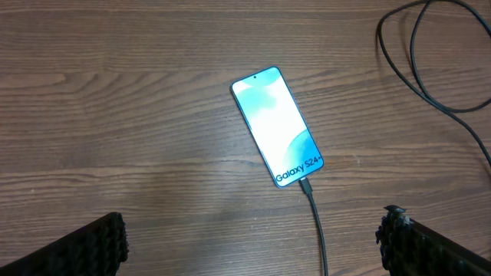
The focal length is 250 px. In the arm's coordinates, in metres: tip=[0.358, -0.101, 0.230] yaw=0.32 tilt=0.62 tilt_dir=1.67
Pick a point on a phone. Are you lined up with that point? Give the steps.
Phone: at (268, 106)
Going straight down, the gripper lands at: (216, 191)
Gap right in the image ≈ 0.067 m
Gap up in the image ≈ 0.114 m
Image right, in the arm's axes = (cos(yaw), sin(yaw)) = (cos(0.32), sin(0.32)) = (0.949, 0.315)
Image up, in the arm's axes = (-sin(yaw), cos(yaw)) = (-0.315, 0.949)
Move = gap right * image right + gap up * image up = 0.067 * (0.949, 0.315) + 0.114 * (-0.315, 0.949) = (0.028, 0.129) m
New position = tip + move = (0.358, -0.101) + (0.028, 0.129) = (0.386, 0.028) m
Distance to move = sqrt(0.028^2 + 0.129^2) = 0.132 m
Lined up (within 0.02 m)? 0.132 >= 0.02, so no
